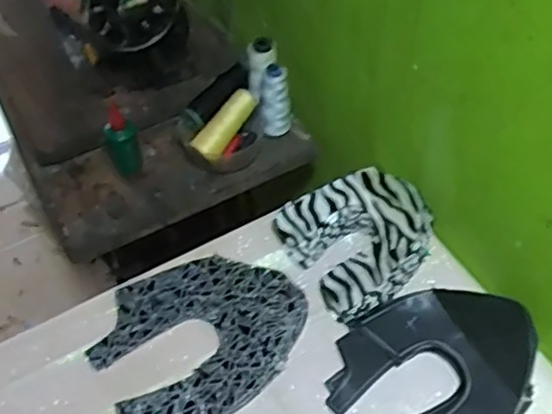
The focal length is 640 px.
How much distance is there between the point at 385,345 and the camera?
0.72 m

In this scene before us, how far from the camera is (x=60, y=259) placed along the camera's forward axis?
5.488 feet

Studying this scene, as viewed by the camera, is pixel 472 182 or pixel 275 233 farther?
pixel 275 233

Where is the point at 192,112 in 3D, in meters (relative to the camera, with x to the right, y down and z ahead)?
(-0.115, -0.131, 0.888)

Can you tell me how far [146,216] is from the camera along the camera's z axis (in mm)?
849

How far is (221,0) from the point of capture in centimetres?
110.4

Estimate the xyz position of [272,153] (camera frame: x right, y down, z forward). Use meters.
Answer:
(-0.006, -0.077, 0.923)

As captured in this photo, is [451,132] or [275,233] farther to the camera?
[275,233]

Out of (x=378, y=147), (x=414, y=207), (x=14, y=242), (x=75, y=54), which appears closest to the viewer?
(x=414, y=207)

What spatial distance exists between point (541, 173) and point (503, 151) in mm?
51

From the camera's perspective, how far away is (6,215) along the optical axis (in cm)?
176.1

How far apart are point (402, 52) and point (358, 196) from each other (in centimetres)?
17.9

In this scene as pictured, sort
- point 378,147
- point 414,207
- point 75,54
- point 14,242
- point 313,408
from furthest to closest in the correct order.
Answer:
point 14,242
point 75,54
point 378,147
point 414,207
point 313,408

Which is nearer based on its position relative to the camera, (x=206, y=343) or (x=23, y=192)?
(x=206, y=343)

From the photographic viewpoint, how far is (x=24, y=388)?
0.71 meters

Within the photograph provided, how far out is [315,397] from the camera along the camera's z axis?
69.7cm

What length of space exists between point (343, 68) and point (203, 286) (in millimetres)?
354

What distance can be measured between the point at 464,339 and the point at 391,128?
0.966ft

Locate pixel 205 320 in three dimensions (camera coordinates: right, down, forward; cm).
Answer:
(-8.2, 13.1, 74.0)

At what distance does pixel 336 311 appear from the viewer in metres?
0.76

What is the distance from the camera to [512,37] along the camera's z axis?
575 millimetres

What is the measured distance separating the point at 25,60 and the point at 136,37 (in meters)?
0.29

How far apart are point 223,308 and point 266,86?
0.33m
